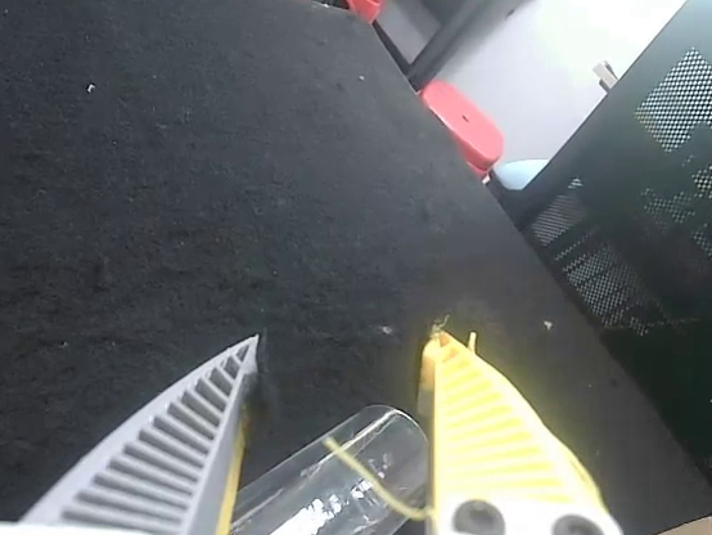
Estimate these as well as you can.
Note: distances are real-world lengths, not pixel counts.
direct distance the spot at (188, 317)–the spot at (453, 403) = 144 mm.
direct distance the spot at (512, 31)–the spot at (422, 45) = 228 mm.
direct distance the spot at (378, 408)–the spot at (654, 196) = 417 mm.
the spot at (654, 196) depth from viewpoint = 528 mm.
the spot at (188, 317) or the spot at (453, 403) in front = The spot at (453, 403).
